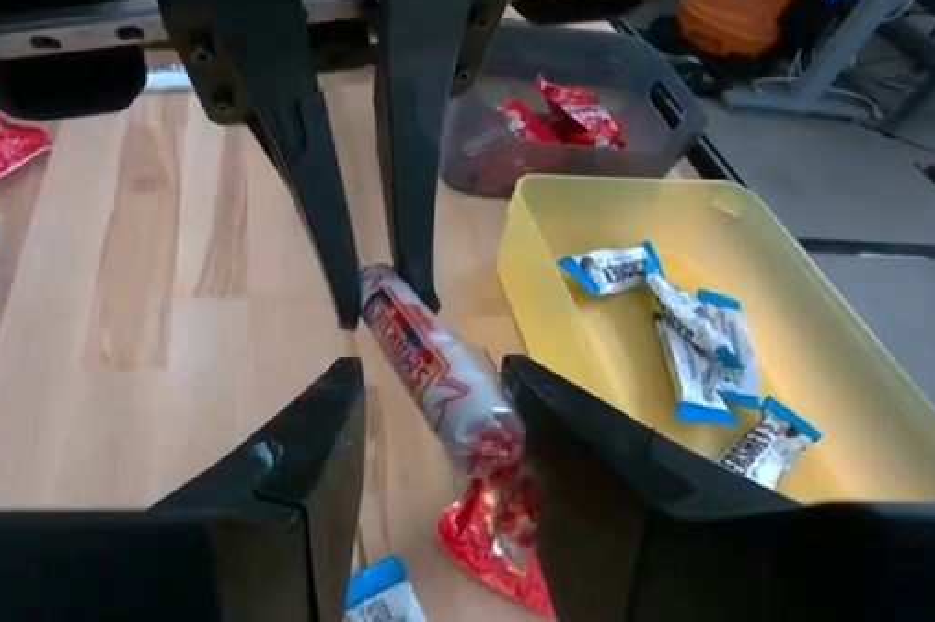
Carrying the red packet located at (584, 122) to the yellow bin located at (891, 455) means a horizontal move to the right in the frame.
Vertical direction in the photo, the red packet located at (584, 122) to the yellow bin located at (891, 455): down.
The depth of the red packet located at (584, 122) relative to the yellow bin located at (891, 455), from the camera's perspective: farther.
